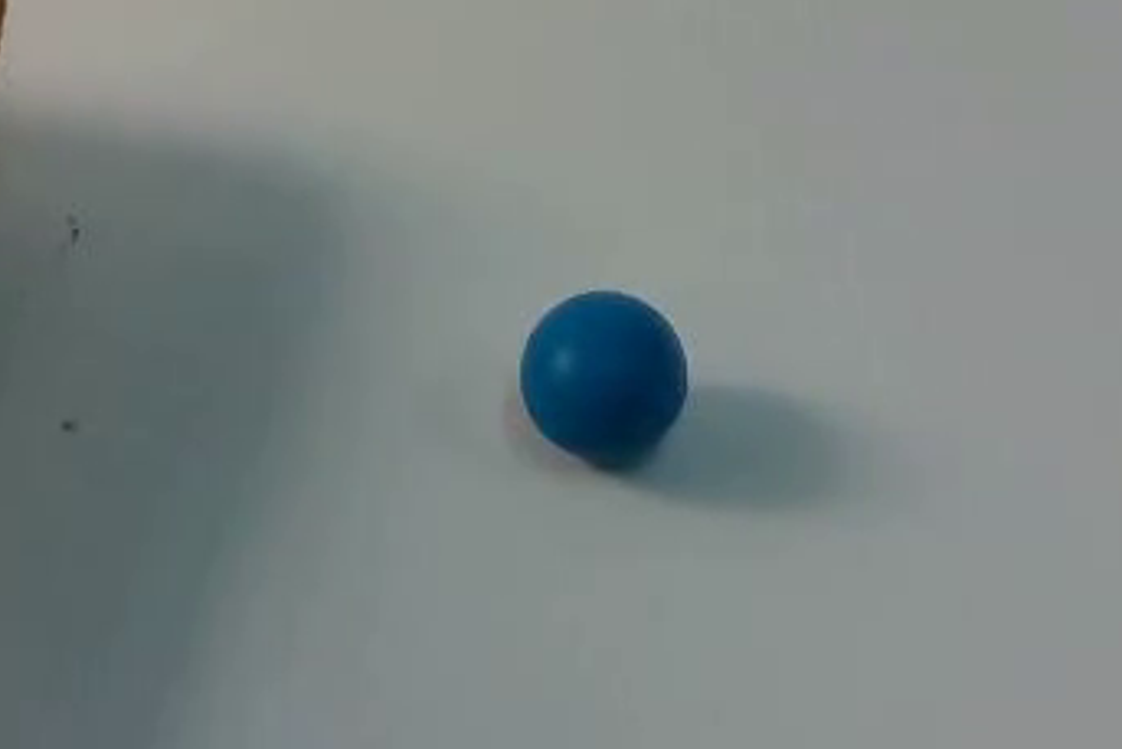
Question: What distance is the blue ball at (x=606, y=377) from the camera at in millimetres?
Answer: 482

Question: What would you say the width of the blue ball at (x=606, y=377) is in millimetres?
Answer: 40

